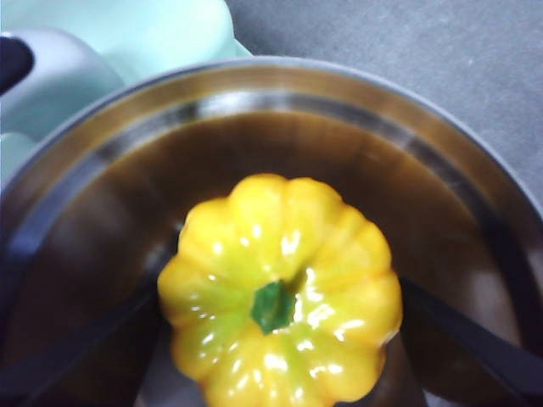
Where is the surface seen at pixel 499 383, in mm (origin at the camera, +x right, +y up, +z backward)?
(41, -34, -71)

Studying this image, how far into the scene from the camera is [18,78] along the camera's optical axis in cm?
10.9

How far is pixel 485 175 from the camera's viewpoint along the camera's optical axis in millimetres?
100

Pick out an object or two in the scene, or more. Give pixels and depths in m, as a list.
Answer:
- steamer (101,204): 0.112 m
- pumpkin (279,287): 0.097 m

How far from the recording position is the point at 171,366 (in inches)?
5.61

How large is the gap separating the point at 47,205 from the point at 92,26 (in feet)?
0.316

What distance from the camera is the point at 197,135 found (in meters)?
0.112

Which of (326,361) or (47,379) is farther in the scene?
(326,361)

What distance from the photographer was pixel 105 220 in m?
0.116

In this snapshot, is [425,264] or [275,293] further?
[425,264]

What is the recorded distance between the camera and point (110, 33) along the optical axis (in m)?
0.159

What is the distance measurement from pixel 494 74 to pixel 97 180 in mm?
268

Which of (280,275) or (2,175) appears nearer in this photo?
(280,275)

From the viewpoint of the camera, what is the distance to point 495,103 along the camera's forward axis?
26.1 centimetres

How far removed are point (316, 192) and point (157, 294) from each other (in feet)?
0.183

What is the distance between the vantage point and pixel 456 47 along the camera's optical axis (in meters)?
0.267

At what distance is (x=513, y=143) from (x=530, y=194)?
19.2cm

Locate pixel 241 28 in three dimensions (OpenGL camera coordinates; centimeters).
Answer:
(-2.5, 11.6, -25.6)
